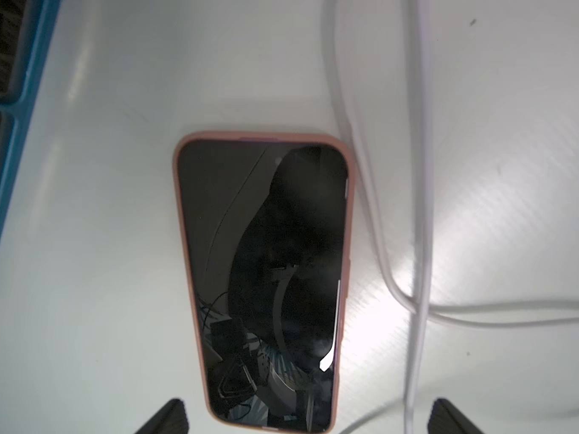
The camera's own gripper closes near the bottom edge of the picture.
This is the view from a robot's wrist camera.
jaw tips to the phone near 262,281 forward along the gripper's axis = 55 mm.
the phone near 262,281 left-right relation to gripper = Left.
